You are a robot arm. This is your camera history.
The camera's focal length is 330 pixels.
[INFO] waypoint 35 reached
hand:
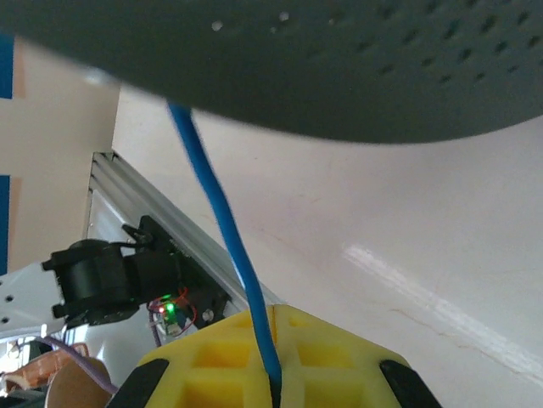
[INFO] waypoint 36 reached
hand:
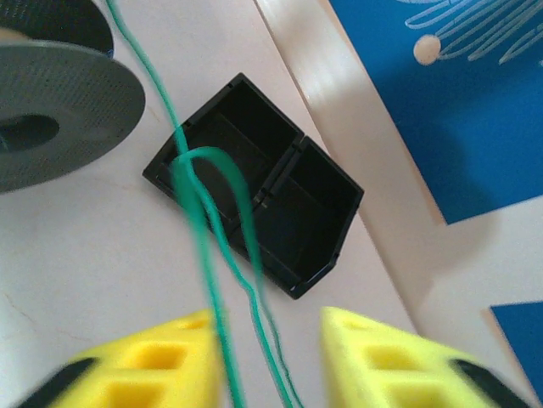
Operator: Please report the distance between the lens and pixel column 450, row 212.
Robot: 47.1cm
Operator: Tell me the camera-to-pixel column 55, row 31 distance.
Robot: 26.1cm
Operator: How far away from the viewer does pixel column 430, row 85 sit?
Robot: 44.7cm
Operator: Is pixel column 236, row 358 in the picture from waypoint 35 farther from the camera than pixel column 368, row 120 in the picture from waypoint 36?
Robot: no
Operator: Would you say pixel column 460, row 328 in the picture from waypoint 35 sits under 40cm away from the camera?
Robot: yes
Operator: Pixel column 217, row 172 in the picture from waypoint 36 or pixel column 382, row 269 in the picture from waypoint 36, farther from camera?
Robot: pixel column 382, row 269 in the picture from waypoint 36
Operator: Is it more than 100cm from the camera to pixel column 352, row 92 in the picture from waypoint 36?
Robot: no
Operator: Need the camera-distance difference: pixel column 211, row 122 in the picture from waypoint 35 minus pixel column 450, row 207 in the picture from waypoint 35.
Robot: 16.3cm
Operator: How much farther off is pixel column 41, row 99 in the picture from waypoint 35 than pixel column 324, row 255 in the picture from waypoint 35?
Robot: 22.8cm
